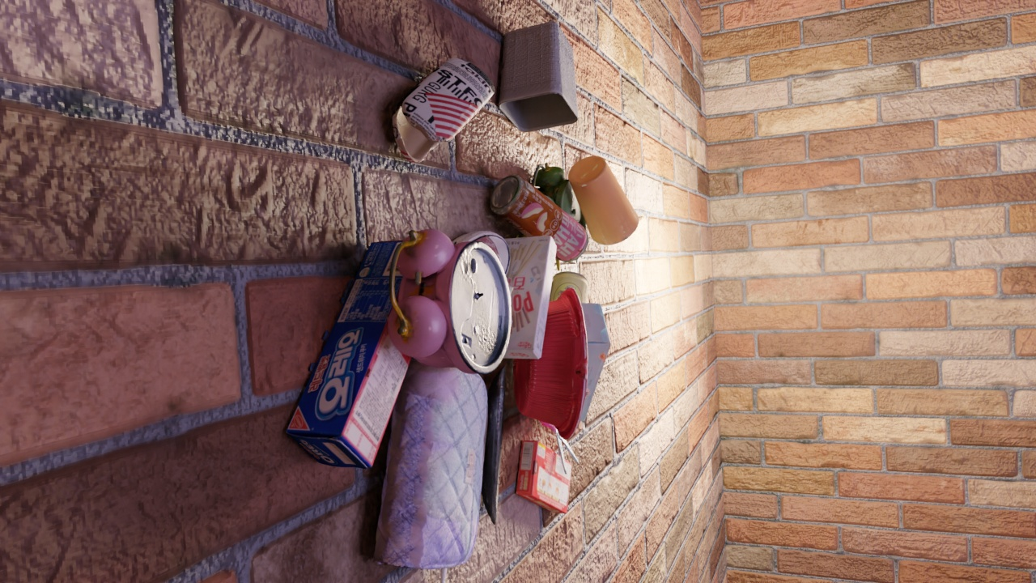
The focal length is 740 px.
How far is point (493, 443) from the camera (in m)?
0.844
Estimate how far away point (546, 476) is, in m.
1.048
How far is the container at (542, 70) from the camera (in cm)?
101.1
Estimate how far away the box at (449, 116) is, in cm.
78.3
